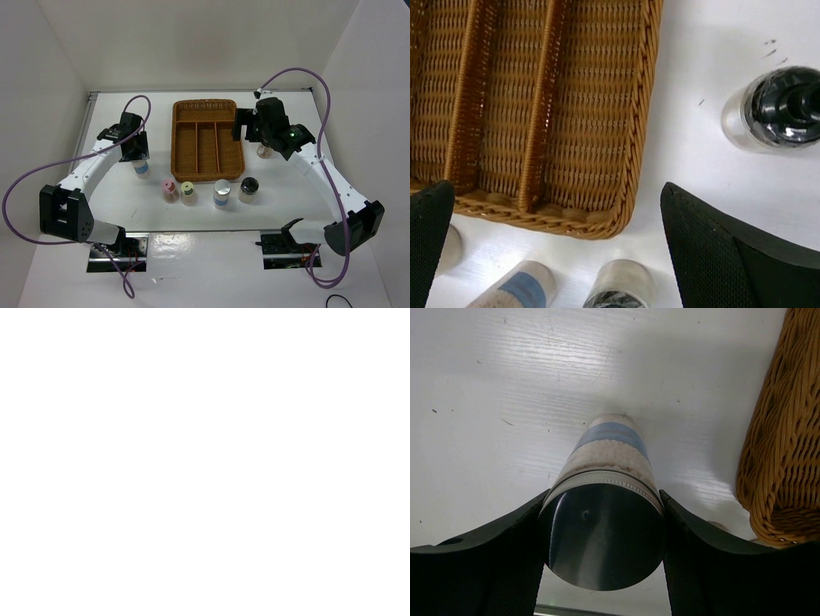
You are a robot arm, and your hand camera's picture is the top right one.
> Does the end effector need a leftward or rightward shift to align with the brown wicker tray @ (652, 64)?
right
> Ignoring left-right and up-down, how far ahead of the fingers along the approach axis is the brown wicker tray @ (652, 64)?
about 0.17 m
